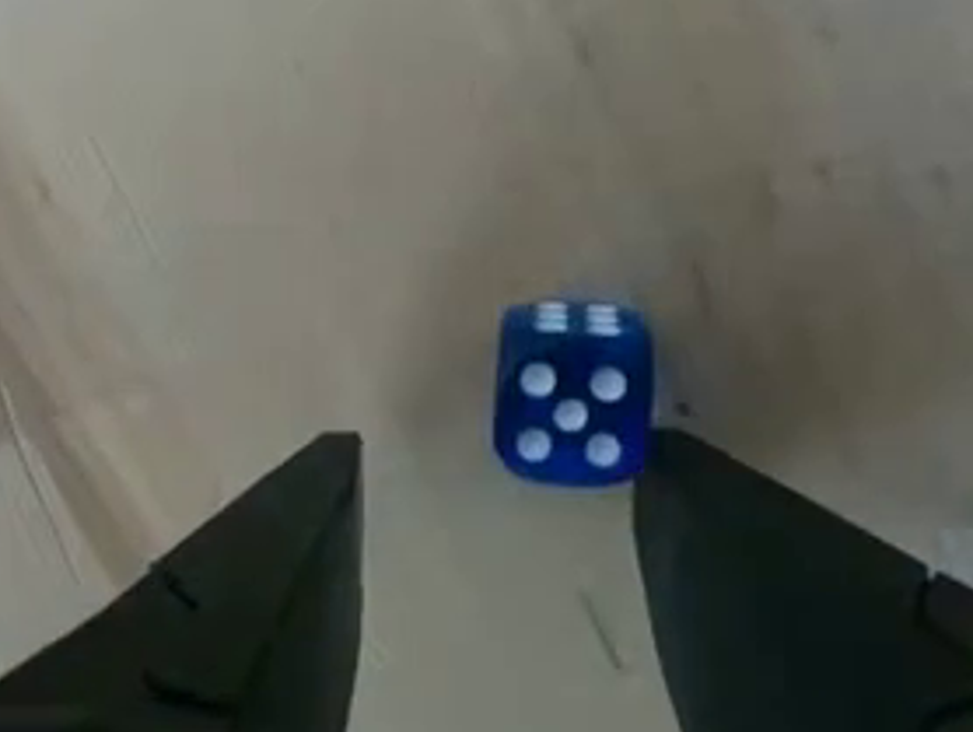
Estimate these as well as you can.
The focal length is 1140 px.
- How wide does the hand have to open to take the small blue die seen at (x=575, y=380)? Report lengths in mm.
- 14 millimeters
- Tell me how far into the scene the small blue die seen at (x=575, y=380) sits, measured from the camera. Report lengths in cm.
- 10.3 centimeters
